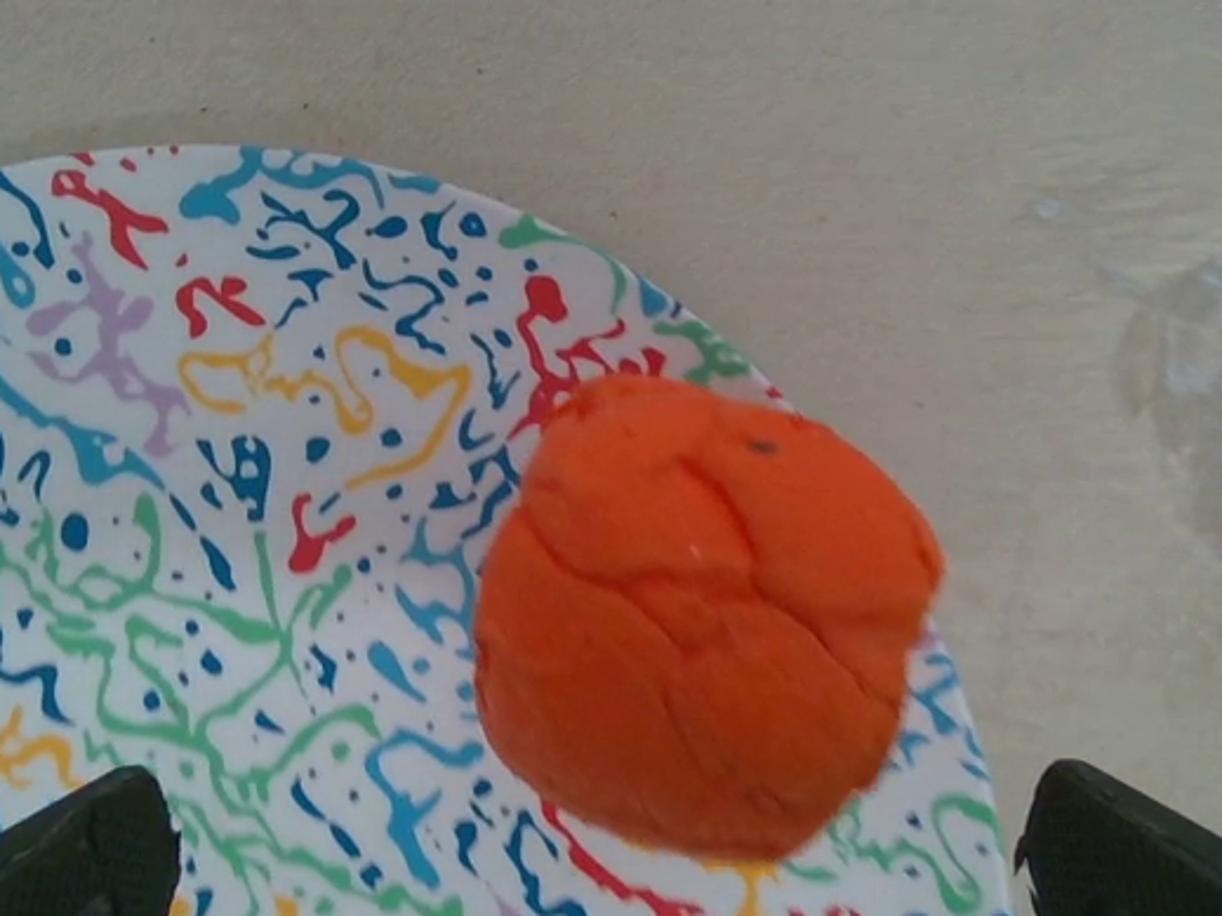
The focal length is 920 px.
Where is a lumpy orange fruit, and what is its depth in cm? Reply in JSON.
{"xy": [707, 580], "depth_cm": 9.3}
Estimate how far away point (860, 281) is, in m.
0.164
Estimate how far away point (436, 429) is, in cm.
15.2
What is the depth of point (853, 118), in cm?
16.7
